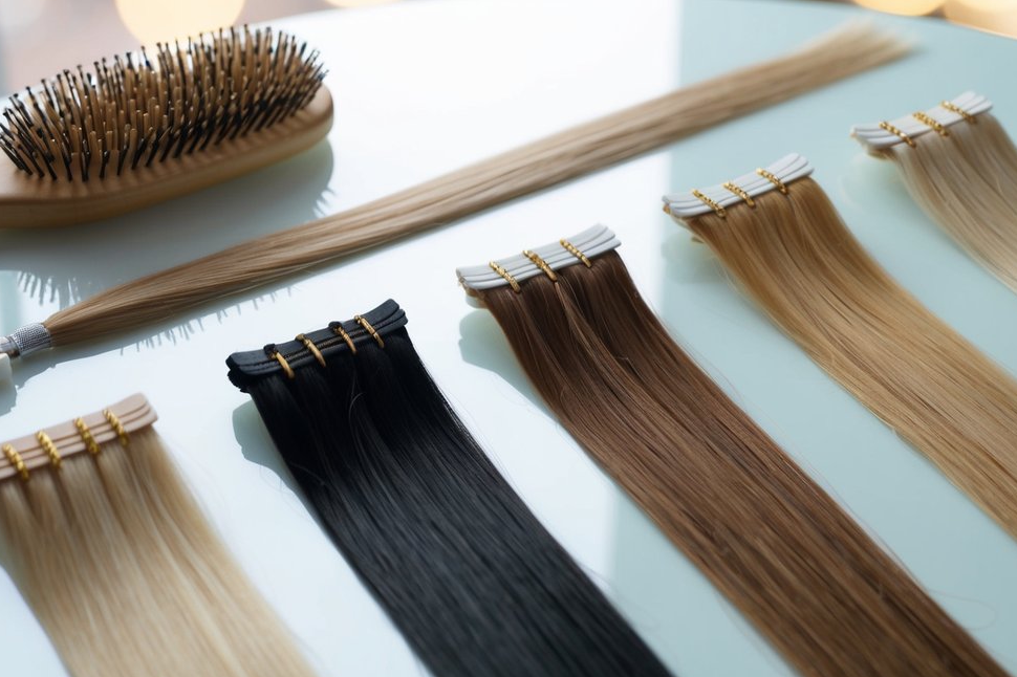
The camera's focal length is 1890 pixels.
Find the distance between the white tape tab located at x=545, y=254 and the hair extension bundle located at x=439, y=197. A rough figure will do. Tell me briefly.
Close to 6 cm.
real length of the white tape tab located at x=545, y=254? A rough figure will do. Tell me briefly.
Around 5 cm long.
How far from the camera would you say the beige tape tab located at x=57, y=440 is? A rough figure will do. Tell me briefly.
Roughly 56 cm from the viewpoint.
